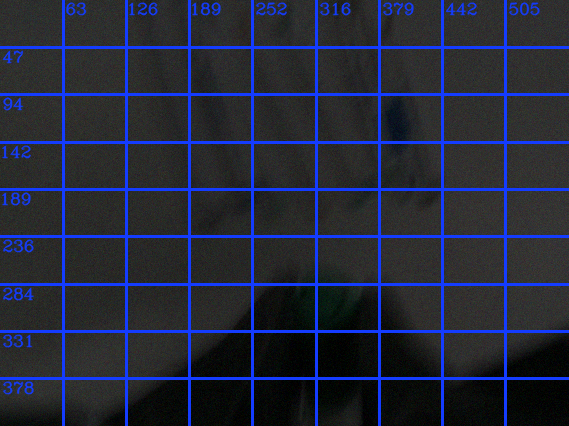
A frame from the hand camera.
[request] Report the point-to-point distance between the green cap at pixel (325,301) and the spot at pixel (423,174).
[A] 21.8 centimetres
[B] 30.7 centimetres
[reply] B
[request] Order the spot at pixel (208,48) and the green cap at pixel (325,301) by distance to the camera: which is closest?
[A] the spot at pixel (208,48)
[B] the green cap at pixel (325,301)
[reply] B
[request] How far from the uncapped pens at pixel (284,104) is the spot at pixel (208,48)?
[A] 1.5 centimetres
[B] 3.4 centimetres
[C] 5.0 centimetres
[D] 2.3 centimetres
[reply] C
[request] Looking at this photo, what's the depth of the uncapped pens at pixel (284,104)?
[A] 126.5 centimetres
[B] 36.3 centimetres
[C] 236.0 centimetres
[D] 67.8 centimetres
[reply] B
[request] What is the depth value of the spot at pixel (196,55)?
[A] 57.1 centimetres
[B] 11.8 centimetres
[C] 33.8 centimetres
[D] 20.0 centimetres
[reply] C
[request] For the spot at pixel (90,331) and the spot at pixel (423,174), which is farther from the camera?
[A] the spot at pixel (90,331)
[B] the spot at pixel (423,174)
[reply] B
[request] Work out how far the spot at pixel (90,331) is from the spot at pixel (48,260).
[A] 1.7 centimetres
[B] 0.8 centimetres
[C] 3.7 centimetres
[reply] C
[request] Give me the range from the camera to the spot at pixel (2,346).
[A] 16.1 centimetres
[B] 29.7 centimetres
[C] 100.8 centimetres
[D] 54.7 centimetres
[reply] B
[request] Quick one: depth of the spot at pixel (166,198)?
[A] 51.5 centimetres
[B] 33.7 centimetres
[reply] B
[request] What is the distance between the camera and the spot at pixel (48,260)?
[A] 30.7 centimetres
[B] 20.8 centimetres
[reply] A
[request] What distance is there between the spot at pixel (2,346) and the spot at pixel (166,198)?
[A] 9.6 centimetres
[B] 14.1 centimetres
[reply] A
